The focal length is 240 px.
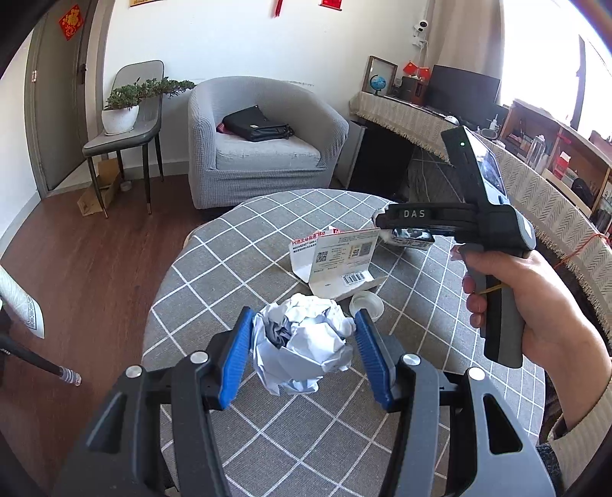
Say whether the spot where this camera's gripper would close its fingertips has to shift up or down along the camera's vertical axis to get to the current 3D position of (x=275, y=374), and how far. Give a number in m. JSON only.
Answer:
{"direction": "down", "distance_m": 0.024}

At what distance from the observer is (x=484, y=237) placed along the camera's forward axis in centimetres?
13.5

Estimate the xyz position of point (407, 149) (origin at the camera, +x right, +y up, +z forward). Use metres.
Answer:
(0.745, 0.746, 1.454)

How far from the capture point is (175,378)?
62 mm

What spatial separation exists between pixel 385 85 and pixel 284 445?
71.84 inches

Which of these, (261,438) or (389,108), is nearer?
(261,438)

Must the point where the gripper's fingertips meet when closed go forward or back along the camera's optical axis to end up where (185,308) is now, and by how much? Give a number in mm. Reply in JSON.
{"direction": "forward", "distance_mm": 42}

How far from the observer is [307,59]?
111.8cm

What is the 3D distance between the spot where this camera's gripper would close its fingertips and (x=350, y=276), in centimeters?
10.8

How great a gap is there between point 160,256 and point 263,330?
954 millimetres

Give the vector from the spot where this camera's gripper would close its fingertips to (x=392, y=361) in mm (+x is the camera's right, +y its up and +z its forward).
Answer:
(32, -5, -55)

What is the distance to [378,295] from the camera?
22.5 cm

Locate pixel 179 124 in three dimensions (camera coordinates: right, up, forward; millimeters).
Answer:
(-774, 799, 1145)

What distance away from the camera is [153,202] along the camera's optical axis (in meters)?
1.129

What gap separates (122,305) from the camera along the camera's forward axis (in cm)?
65.7

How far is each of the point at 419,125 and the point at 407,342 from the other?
3.753ft

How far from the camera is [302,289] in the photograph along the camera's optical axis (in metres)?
0.214

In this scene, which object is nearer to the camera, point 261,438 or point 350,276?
point 261,438

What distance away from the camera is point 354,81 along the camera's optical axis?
1289 millimetres

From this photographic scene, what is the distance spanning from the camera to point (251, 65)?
1.061m

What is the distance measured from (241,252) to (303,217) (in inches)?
4.03

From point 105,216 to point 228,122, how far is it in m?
0.876

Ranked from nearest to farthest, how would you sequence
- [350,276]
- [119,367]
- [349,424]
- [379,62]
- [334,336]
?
[334,336] < [349,424] < [350,276] < [119,367] < [379,62]

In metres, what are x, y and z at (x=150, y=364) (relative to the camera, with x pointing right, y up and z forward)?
(-0.111, -0.081, 0.130)

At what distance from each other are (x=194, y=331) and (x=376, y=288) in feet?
0.578

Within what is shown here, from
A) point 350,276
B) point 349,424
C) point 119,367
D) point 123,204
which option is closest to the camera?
point 349,424

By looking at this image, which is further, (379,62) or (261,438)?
(379,62)
